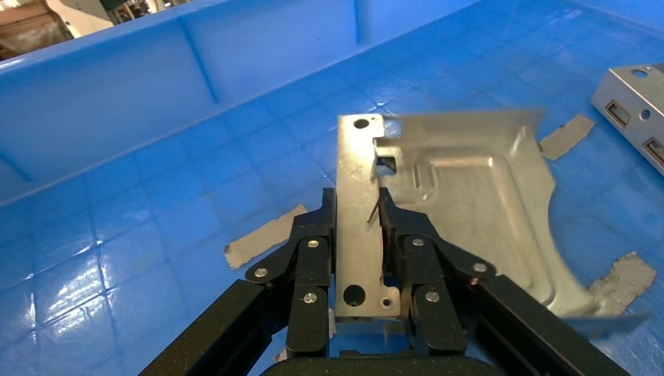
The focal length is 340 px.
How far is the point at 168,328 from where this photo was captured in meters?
0.23

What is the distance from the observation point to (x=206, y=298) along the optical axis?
0.24 metres
